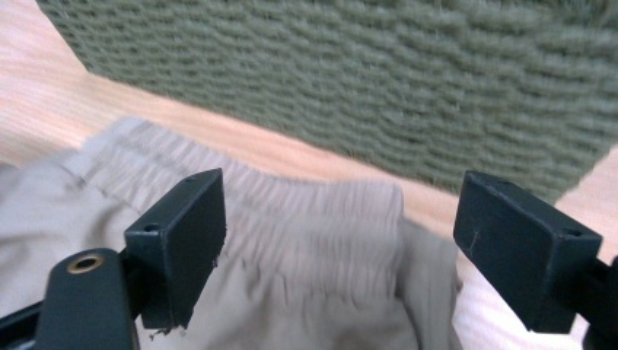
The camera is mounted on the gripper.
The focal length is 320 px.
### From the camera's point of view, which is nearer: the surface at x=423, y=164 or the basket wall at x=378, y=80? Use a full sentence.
Weighing the surface at x=423, y=164 against the basket wall at x=378, y=80 for camera distance, the nearer is the basket wall at x=378, y=80.

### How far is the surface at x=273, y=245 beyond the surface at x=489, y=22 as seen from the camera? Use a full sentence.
The surface at x=273, y=245 is more remote from the camera than the surface at x=489, y=22 by 4.6cm.

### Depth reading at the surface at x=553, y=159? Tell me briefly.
The surface at x=553, y=159 lies at roughly 14.2cm from the camera.

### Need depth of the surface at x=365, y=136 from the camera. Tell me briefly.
The depth at the surface at x=365, y=136 is 18.8cm.

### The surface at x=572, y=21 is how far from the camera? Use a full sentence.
Seen from the camera, the surface at x=572, y=21 lies at a depth of 10.3cm.

